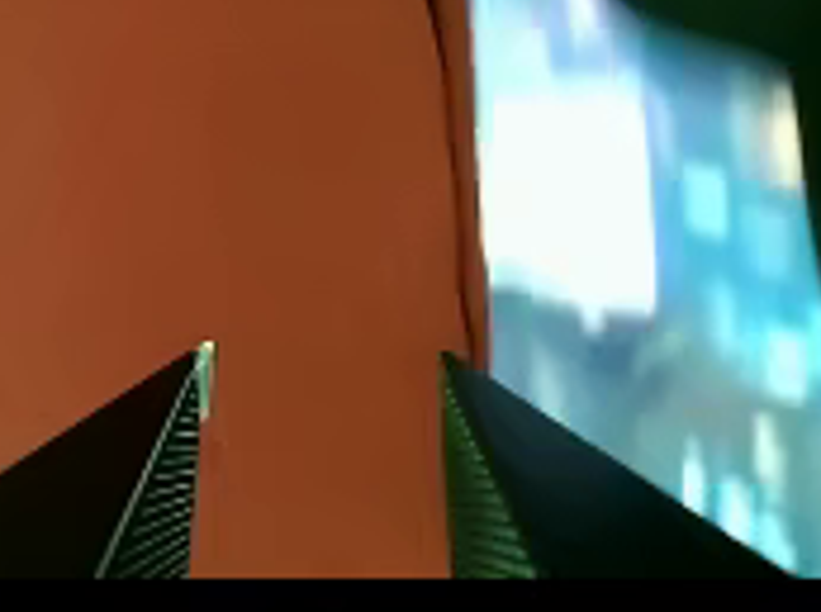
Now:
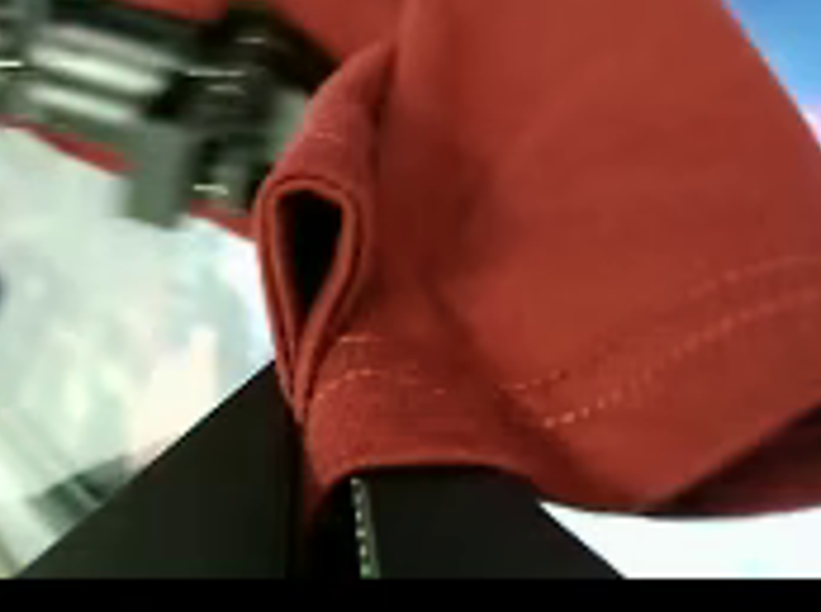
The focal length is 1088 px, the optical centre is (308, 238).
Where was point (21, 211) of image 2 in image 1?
out of view
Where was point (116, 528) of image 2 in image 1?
on the gripper
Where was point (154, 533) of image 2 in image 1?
on the gripper
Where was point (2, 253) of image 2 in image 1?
out of view
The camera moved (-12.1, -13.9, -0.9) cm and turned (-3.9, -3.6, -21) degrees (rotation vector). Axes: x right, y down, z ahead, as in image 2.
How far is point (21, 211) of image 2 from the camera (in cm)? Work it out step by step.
In image 1: out of view, so can't triangulate
Depth by eye ≈ 72.3 cm
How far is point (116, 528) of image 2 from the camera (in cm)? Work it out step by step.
In image 1: it moves with the camera, so can't triangulate
Depth by eye ≈ 13.2 cm
